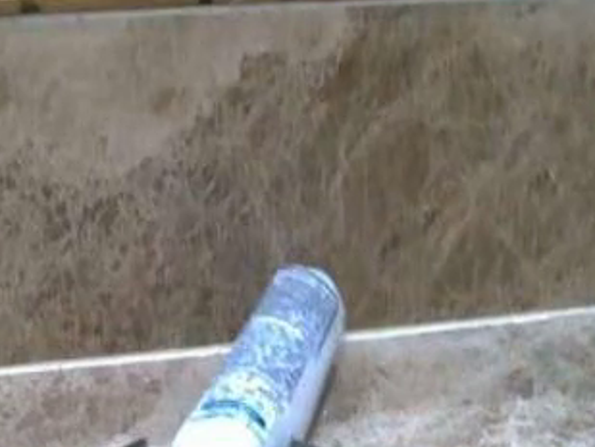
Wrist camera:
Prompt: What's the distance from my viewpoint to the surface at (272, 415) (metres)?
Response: Approx. 0.224 m

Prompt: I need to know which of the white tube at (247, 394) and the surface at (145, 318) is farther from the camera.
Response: The surface at (145, 318)

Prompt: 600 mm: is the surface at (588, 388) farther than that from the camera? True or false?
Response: False

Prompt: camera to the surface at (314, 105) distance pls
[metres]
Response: Approx. 0.280 m

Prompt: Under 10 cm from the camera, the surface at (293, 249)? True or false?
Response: False

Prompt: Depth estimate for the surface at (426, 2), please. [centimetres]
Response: Approx. 28.1 cm

